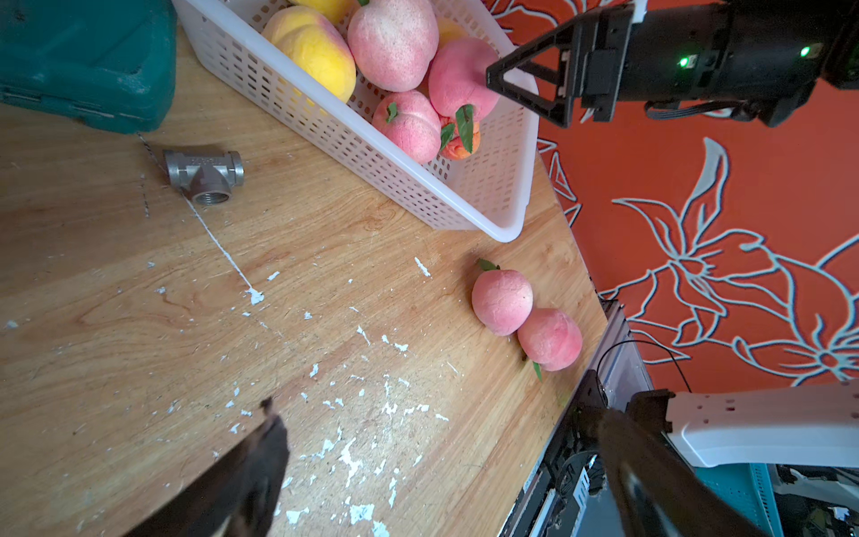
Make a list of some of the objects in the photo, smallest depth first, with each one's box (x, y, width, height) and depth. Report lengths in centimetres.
yellow peach: [262, 6, 94, 96], 23.4 cm
pink peach: [347, 0, 92, 92], 24.3 cm
pink peach: [429, 37, 71, 84], 28.8 cm
pink peach: [372, 90, 69, 73], 29.0 cm
pink peach: [472, 270, 61, 66], 34.8 cm
white plastic basket: [173, 0, 365, 242], 36.2 cm
pink peach: [517, 308, 66, 63], 38.6 cm

